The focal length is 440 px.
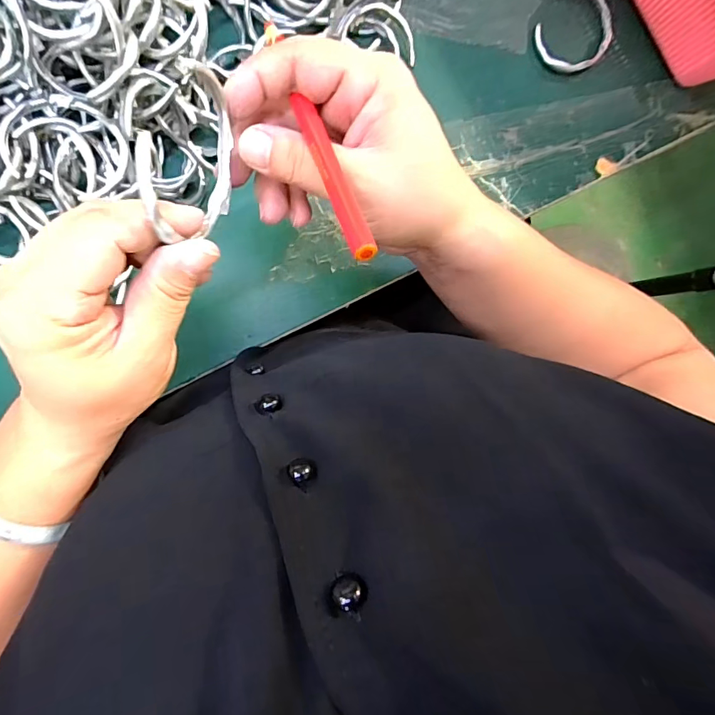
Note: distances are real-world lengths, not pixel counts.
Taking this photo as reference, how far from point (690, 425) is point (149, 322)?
0.703 ft

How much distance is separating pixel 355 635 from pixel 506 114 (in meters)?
0.368

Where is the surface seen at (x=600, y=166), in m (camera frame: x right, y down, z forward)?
(0.192, -0.152, 0.373)

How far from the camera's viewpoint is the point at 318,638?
4.99 inches

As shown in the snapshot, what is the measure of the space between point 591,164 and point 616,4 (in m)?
0.121

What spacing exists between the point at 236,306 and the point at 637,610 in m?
0.267

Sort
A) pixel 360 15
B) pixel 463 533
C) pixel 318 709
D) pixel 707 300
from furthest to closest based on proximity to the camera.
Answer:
pixel 707 300 → pixel 360 15 → pixel 463 533 → pixel 318 709

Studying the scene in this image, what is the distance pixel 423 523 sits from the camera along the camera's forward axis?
15.0 cm

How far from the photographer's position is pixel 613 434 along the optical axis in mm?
183

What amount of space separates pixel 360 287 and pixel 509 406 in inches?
6.58

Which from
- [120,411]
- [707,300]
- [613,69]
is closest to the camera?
[120,411]

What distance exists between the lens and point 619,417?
19.3 cm

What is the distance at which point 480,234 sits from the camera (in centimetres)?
21.8

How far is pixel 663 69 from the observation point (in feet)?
1.233

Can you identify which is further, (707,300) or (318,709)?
(707,300)

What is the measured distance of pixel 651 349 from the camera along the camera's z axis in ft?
0.929

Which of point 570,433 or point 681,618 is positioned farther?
point 570,433

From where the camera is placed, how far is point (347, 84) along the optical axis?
0.593 ft

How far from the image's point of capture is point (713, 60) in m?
0.337

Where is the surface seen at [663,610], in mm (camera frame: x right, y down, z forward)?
(90, 75, 138)

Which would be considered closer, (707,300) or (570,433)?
(570,433)

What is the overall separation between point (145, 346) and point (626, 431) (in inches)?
7.56

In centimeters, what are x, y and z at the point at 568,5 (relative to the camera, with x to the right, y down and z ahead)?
(16.0, -27.1, 35.8)
